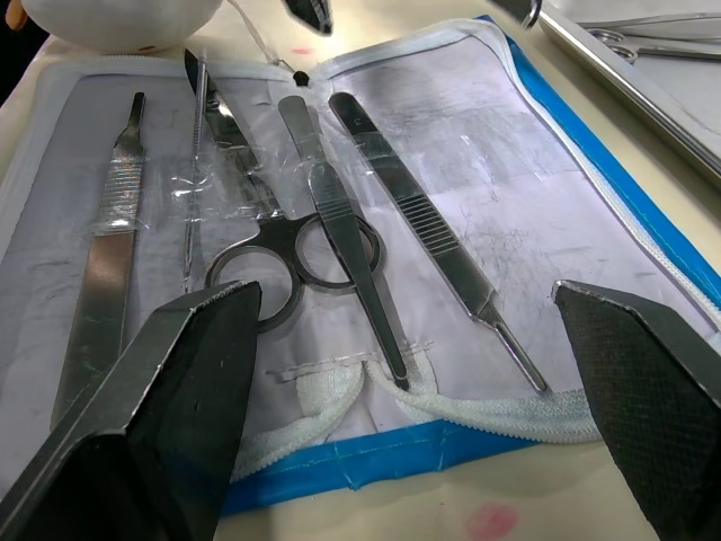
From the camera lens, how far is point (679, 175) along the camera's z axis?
15.1 cm

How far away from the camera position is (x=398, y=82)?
0.185 meters

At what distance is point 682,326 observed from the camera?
0.067 meters

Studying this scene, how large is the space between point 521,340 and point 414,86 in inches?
4.79

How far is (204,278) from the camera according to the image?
11.5 centimetres

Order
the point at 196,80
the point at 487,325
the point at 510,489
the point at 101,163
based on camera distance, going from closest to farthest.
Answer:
the point at 510,489
the point at 487,325
the point at 101,163
the point at 196,80

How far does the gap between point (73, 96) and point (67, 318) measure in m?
0.100

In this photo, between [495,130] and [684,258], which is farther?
[495,130]

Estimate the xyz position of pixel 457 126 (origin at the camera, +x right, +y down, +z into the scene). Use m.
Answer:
(0.037, -0.054, 0.167)

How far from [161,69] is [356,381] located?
0.162 m

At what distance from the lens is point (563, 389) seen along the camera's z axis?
0.323 feet

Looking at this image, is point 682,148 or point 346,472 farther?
point 682,148

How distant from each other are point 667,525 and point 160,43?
0.228 metres

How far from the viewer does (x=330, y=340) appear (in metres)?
0.107

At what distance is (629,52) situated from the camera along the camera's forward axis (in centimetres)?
23.3

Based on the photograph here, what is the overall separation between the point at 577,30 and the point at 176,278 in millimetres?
235

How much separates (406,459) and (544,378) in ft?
0.121

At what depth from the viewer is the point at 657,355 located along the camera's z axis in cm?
6.6

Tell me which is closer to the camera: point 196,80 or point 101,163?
point 101,163

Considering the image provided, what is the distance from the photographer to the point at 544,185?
0.145m

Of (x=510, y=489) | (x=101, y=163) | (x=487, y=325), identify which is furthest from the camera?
(x=101, y=163)

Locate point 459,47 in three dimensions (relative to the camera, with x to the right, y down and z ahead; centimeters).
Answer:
(4.5, -10.0, 20.0)

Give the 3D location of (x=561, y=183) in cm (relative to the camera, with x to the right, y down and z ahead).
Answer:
(6.7, -2.8, 14.6)
